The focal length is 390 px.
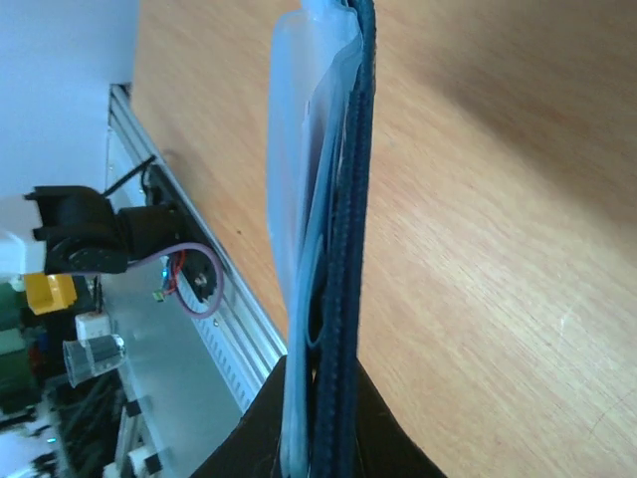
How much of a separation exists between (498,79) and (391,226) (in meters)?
0.098

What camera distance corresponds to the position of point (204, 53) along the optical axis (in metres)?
0.390

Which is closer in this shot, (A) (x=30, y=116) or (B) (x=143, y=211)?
(B) (x=143, y=211)

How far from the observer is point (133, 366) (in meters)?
0.750

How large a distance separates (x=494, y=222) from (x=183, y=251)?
1.157ft

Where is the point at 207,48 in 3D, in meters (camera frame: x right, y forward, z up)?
(-0.107, 0.383, 0.185)

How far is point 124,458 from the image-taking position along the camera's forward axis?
0.828 metres

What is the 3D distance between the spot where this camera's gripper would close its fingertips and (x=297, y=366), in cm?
2.6

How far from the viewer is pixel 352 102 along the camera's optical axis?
0.081 m

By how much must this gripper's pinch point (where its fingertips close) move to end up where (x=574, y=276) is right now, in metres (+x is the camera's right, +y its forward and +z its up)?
(0.112, 0.074, 0.016)

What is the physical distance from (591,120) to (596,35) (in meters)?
0.033

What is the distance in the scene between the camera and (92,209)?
0.396m

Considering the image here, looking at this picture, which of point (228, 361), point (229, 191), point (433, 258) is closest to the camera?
point (433, 258)

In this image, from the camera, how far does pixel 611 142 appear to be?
0.153 m

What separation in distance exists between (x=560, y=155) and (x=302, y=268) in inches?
5.77

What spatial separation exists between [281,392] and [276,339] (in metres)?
0.296

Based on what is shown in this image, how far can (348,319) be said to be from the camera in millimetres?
64

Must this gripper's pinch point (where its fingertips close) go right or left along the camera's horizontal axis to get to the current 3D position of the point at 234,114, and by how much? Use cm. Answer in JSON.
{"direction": "left", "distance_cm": 7.6}

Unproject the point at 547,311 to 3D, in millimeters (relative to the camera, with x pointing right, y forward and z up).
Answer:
(107, 179, -35)

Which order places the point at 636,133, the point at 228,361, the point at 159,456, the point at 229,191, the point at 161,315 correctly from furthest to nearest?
the point at 159,456 > the point at 161,315 > the point at 228,361 > the point at 229,191 > the point at 636,133

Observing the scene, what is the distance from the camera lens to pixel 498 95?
0.183 meters

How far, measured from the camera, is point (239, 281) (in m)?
0.394

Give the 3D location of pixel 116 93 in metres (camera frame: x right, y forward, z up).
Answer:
(-0.318, 0.620, 0.229)

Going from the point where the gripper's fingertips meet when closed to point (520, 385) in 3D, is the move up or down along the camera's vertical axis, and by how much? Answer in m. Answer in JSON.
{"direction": "down", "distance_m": 0.041}

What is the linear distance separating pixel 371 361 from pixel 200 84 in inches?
12.61

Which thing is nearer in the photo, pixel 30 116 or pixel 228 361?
pixel 228 361
